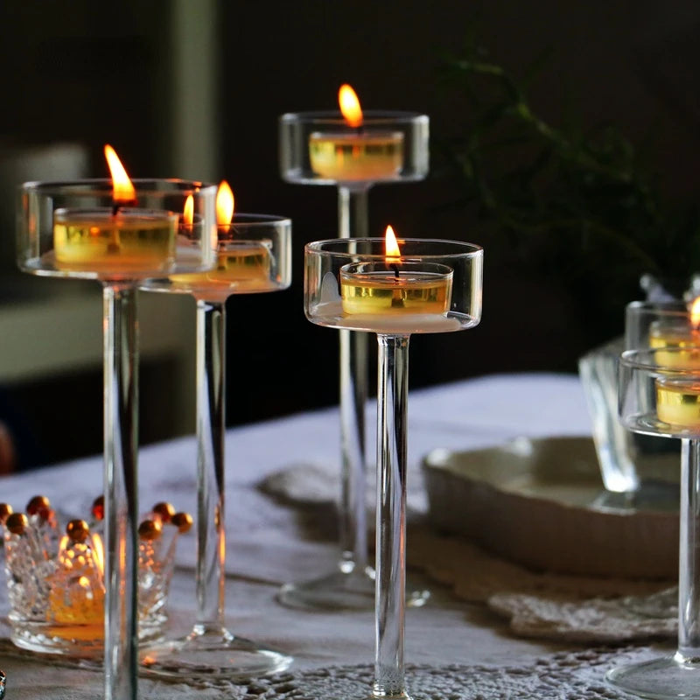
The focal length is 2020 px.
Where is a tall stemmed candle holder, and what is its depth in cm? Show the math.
Location: (353, 173)
Edges: (342, 607), (353, 93)
Size in pixels = sqrt((353 - 342)^2 + (607 - 93)^2) = 514 px
Physical size: about 21.7 cm
Depth = focal length * physical size / size in pixels = 2020 * 21.7 / 514 = 85.3 cm
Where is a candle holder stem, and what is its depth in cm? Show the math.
Location: (211, 467)
Edges: (211, 302), (211, 633)
Size in pixels = 633 - 302 = 331 px
Physical size: about 12.3 cm
Depth = focal length * physical size / size in pixels = 2020 * 12.3 / 331 = 75.1 cm
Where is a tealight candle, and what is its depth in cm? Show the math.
Location: (115, 233)
Edges: (53, 236), (177, 229)
Size in pixels = sqrt((177 - 53)^2 + (236 - 229)^2) = 124 px
Physical size: about 3.8 cm
Depth = focal length * physical size / size in pixels = 2020 * 3.8 / 124 = 61.9 cm
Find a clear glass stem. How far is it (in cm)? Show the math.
Location: (353, 402)
Edges: (353, 190), (353, 568)
Size in pixels = 568 - 190 = 378 px
Physical size: about 16.3 cm
Depth = focal length * physical size / size in pixels = 2020 * 16.3 / 378 = 87.1 cm
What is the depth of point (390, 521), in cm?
68.0
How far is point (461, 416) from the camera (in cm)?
114.5
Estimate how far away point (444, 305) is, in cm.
65.8
